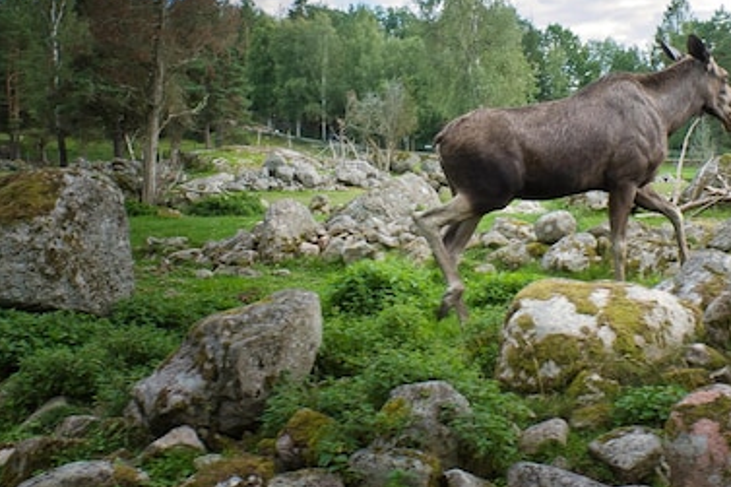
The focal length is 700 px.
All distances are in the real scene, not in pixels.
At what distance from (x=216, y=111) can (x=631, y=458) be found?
4937cm

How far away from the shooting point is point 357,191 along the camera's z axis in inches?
1333

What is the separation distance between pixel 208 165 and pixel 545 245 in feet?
106

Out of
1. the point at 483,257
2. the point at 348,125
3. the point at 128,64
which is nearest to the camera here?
the point at 483,257

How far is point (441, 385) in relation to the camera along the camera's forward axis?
15.8 feet

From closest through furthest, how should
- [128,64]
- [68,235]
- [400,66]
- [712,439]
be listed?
[712,439] → [68,235] → [128,64] → [400,66]

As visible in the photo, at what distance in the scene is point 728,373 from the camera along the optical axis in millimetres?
5056

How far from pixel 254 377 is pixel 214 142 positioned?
5353cm

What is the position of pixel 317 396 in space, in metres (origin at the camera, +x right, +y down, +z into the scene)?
(-0.34, 1.08, 5.10)

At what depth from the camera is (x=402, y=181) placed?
24378mm

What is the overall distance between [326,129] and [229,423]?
71997 millimetres

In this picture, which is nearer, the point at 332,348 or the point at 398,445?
the point at 398,445

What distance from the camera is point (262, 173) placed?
1465 inches

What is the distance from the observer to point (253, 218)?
2173 cm

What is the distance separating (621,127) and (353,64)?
65122mm

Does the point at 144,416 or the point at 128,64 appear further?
the point at 128,64

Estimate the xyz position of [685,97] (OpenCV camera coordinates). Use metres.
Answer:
(3.70, -1.68, 7.88)

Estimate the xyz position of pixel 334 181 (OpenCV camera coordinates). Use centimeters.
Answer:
(-163, -332, 3688)

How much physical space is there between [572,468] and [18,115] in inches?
2143

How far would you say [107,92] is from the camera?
113 feet

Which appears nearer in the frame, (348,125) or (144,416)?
(144,416)

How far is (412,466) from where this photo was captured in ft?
13.2

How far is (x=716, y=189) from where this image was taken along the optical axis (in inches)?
656
